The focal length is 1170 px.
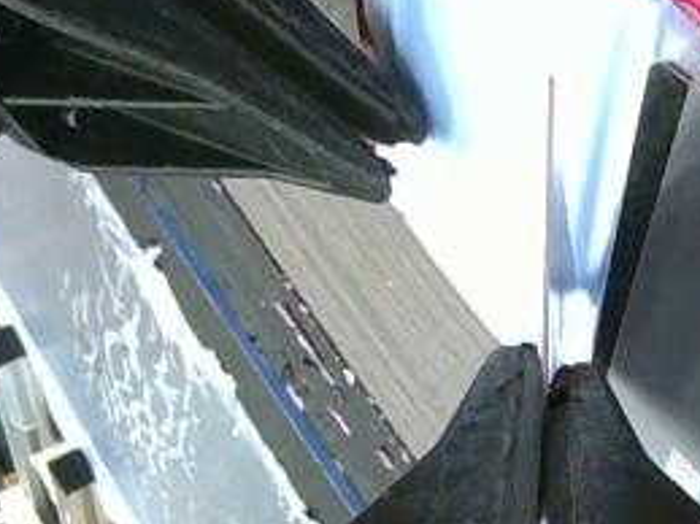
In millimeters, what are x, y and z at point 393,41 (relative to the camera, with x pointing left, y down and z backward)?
(-9, -43, -231)

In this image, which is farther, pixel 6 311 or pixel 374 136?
pixel 6 311

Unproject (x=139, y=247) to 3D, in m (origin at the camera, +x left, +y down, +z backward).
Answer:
(0.082, -0.006, -0.496)

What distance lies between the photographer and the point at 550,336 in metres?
0.22

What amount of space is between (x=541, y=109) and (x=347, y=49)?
5.3cm

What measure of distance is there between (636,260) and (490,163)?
4.1 centimetres

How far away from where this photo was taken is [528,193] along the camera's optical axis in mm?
212

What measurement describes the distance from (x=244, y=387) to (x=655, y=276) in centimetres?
28.2

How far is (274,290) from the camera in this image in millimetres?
393

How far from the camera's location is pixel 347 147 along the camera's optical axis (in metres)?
0.23

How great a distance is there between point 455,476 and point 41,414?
93.2cm

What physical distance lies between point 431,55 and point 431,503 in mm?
140

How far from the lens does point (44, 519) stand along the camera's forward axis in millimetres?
1119

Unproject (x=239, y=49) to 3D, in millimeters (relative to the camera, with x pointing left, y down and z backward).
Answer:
(19, -40, -226)

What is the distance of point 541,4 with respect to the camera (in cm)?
18.6

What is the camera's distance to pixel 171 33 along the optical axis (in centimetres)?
22.1

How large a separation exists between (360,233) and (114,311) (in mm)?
306

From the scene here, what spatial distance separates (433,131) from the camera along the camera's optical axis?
0.23 metres

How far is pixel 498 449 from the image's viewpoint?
0.352 ft
